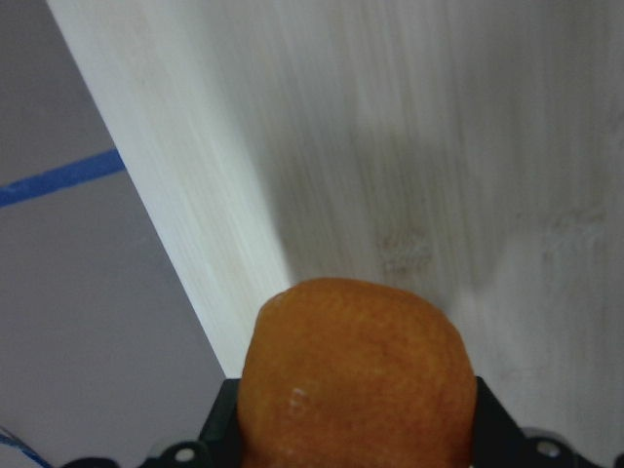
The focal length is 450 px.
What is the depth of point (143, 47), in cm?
15.7
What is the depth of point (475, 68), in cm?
13.6
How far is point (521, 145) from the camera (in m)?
0.144
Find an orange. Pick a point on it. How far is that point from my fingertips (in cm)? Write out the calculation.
Where the fingertips would meet: at (349, 397), depth ≈ 16.0 cm
Orange: at (358, 379), depth ≈ 11.9 cm
Ahead = object depth - fingertip depth = 11.9 - 16.0 = -4.1 cm
Right of the fingertips ≈ -0.1 cm
Down from the fingertips ≈ -2.0 cm
Straight-line distance = √(ahead² + right² + down²) = √((-4.1)² + (-0.1)² + (-2.0)²) = 4.6 cm
